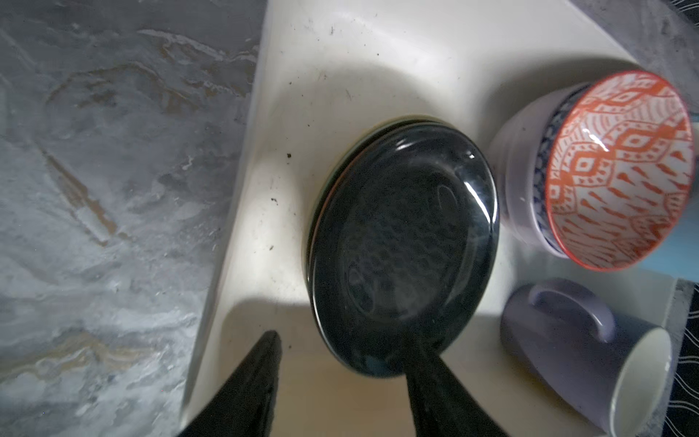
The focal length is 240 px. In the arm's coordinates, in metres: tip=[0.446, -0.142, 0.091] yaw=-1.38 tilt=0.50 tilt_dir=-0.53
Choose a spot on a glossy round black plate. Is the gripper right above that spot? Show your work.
Glossy round black plate: pixel (401, 251)
Going straight down, the gripper lands at: (317, 302)
Offset right in the image ≈ 0.058 m
Offset up in the image ≈ 0.018 m
Image right, in the arm's axes = (cos(yaw), sin(yaw)) = (cos(-1.38), sin(-1.38)) = (0.190, -0.982)
Image up, in the arm's axes = (-sin(yaw), cos(yaw)) = (0.982, 0.190)
Move = offset right × image right + offset up × image up = 0.058 × (0.190, -0.982) + 0.018 × (0.982, 0.190) = (0.029, -0.054) m
Target = tip + move = (0.446, -0.142) + (0.029, -0.054) = (0.475, -0.196) m
Length of the move = √(0.029² + (-0.054)²) = 0.061 m
Lined up (within 0.02 m)? 0.061 ≥ 0.02, so no
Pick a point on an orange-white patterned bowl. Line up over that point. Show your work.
Orange-white patterned bowl: pixel (620, 172)
Going straight down, the gripper lands at: (317, 302)
Offset right in the image ≈ 0.236 m
Offset up in the image ≈ 0.066 m
Image right, in the arm's axes = (cos(yaw), sin(yaw)) = (cos(-1.38), sin(-1.38)) = (0.190, -0.982)
Image up, in the arm's axes = (-sin(yaw), cos(yaw)) = (0.982, 0.190)
Move = offset right × image right + offset up × image up = 0.236 × (0.190, -0.982) + 0.066 × (0.982, 0.190) = (0.110, -0.219) m
Target = tip + move = (0.446, -0.142) + (0.110, -0.219) = (0.556, -0.361) m
Length of the move = √(0.110² + (-0.219)²) = 0.245 m
Lined up before moving (within 0.02 m)? 0.245 ≥ 0.02, so no
